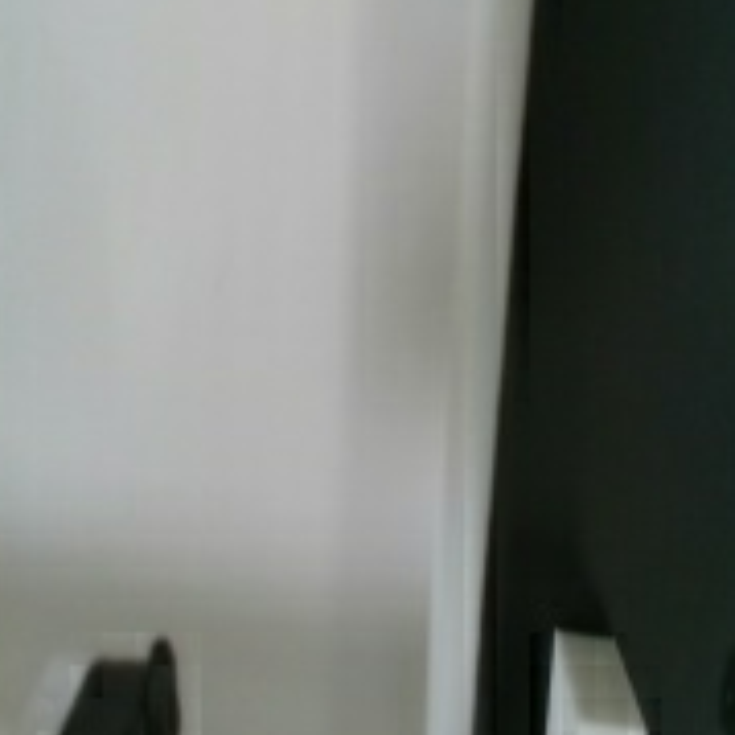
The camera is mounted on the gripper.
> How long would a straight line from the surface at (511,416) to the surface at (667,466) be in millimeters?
52
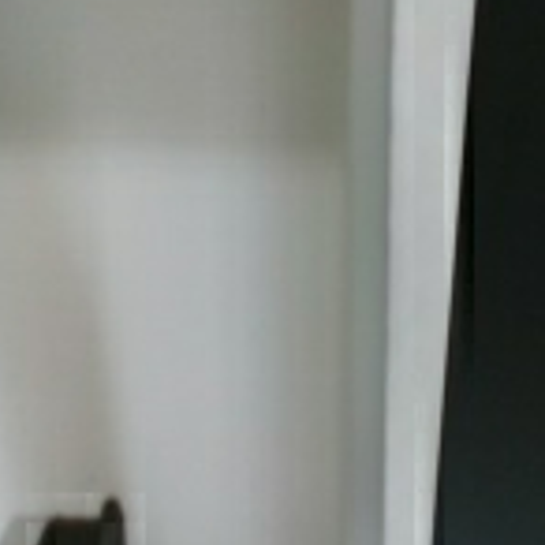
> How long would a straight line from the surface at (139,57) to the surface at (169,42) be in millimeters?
9
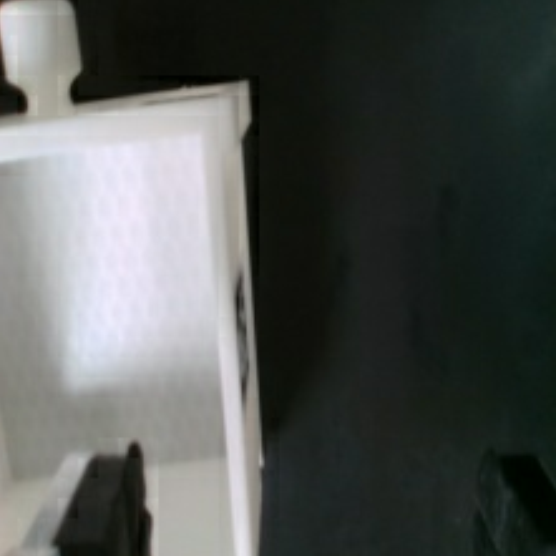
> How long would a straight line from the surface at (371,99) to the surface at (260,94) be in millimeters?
38
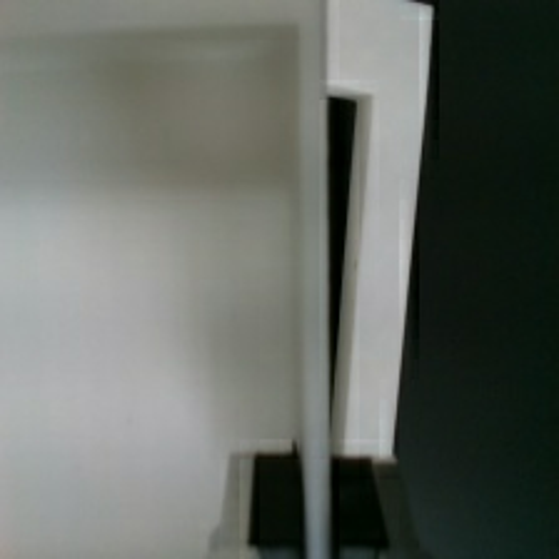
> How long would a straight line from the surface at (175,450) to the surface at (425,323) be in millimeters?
117
